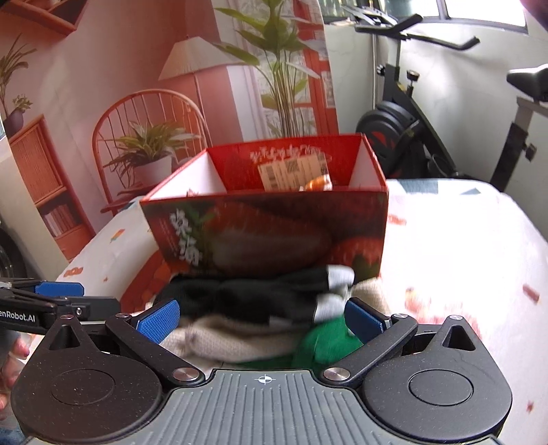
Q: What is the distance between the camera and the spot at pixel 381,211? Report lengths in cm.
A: 23.8
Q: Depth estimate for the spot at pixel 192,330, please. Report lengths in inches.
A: 9.5
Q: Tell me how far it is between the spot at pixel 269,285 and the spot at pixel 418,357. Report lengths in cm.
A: 17.5
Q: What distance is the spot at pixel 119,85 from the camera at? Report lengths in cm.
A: 62.0
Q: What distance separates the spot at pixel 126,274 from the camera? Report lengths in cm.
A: 41.6
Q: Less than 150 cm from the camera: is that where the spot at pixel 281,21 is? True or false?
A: true
